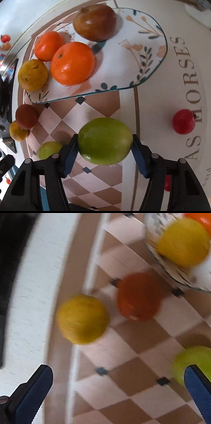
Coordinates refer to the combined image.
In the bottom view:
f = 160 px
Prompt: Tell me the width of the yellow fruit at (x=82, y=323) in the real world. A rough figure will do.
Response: 0.06 meters

